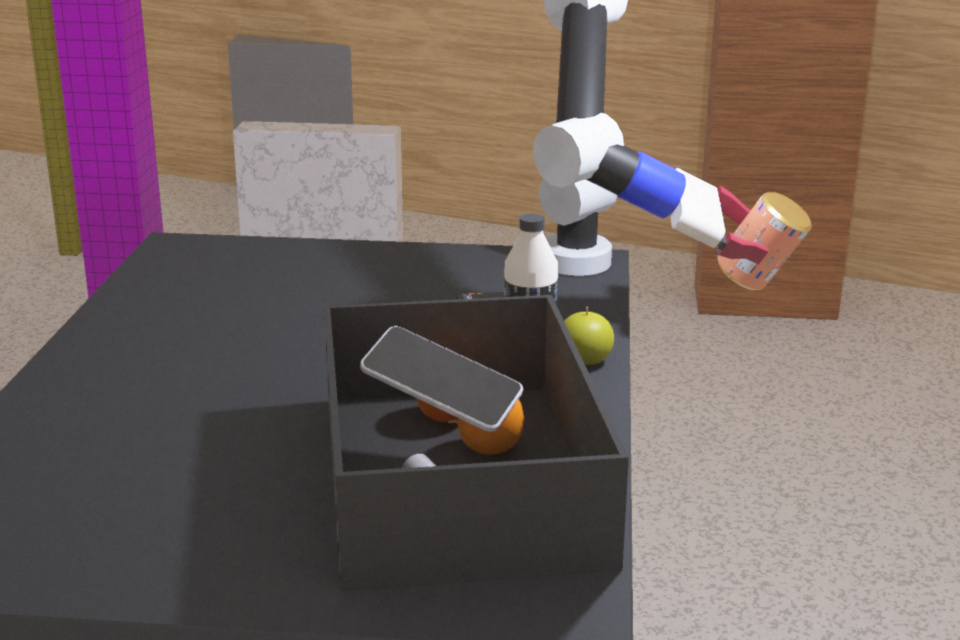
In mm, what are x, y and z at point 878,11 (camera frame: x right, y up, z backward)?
(1130, 875, -3781)

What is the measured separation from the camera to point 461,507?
1186mm

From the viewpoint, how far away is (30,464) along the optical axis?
1412 millimetres

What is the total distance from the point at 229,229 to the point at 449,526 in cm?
342.5

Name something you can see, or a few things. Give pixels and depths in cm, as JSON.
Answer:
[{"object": "can", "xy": [770, 232], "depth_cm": 167.1}]

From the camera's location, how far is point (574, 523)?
1.208 metres

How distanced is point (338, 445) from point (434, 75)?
335.2 centimetres

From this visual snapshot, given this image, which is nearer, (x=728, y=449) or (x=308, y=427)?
(x=308, y=427)

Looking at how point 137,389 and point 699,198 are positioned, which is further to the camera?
point 699,198

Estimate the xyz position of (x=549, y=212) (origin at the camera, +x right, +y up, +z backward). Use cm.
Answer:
(9.9, 15.3, -189.8)

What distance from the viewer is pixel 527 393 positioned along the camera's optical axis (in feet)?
5.124

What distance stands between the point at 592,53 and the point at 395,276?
43.4cm

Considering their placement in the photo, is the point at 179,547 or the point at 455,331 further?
the point at 455,331

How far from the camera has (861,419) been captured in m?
3.248

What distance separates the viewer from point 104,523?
1.307 meters

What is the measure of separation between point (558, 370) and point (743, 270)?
1.177ft

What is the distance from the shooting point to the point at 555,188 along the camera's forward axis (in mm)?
1877

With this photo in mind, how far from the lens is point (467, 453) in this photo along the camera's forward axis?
1431 millimetres
